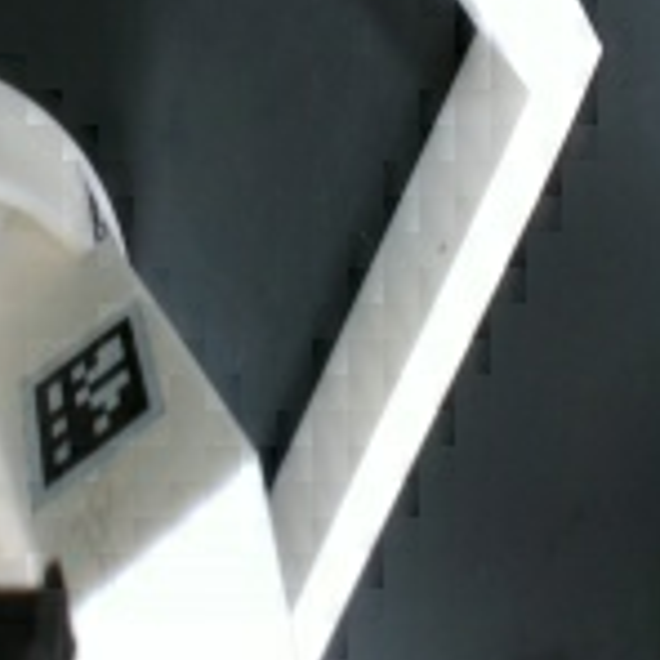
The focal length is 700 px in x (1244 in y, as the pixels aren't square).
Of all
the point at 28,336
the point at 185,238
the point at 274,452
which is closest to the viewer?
the point at 28,336

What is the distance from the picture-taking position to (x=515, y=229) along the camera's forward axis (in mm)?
231

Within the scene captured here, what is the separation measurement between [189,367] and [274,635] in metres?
0.03

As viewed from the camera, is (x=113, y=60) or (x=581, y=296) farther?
(x=581, y=296)

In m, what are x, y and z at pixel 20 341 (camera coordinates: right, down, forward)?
(-0.066, 0.001, 0.151)

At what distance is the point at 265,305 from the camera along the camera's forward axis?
235 mm

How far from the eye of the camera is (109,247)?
0.16 meters

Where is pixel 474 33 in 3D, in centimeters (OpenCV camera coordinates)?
(4.9, -5.7, 23.7)

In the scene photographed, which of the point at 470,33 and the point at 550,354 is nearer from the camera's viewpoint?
the point at 470,33

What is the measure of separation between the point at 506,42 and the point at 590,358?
14.8cm

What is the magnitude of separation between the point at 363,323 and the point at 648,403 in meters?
0.18

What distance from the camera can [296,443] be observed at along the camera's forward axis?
10.21 inches

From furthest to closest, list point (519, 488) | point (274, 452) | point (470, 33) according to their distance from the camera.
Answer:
point (519, 488) > point (274, 452) > point (470, 33)

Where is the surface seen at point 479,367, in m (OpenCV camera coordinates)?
(0.062, 0.009, 0.293)

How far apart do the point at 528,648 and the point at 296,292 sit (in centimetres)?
20.9

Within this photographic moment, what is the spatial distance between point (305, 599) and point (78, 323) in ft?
0.39

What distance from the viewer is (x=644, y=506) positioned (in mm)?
385

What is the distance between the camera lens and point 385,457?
239 mm

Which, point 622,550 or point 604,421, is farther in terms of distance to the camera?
point 622,550

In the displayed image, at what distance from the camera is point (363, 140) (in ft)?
0.76

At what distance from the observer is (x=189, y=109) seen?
20.1 centimetres

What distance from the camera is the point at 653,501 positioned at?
1.274 feet

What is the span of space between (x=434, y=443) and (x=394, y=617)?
0.179 feet
